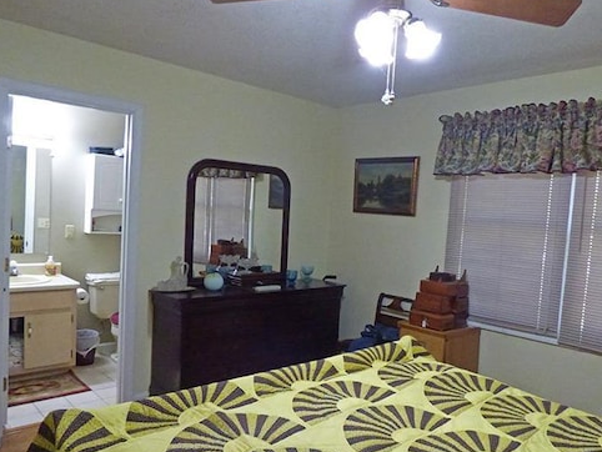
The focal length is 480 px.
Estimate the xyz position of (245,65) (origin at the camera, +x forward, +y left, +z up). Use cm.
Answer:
(319, 36, 104)

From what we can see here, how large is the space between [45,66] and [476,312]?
3.10 meters

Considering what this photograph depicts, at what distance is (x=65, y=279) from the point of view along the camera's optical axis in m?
4.05

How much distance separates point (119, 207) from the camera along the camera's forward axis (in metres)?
4.47

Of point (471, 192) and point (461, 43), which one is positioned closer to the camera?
point (461, 43)

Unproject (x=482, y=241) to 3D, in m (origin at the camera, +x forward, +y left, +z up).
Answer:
(3.28, -1.26, -0.11)

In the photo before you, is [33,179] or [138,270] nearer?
[138,270]

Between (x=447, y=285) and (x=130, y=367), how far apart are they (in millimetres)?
2182

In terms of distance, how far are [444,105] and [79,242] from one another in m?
3.31

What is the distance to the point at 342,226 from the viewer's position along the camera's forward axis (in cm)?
425

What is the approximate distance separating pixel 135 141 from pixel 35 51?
2.33 feet

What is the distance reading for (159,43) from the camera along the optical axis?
2860mm

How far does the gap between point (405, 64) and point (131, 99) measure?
1731 mm

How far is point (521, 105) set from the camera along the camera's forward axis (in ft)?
10.1

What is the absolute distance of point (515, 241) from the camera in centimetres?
311

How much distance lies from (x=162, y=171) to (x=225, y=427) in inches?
85.0

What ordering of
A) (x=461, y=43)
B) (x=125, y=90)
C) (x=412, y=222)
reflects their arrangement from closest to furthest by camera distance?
(x=461, y=43), (x=125, y=90), (x=412, y=222)

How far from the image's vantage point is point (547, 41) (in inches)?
96.0

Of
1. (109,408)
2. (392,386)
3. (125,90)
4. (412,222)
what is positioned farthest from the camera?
(412,222)

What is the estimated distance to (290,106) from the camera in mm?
3986

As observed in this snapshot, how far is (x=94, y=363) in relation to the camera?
14.0 ft

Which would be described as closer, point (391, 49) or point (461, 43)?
point (391, 49)

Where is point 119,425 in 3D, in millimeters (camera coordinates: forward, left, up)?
(1521, 574, -632)
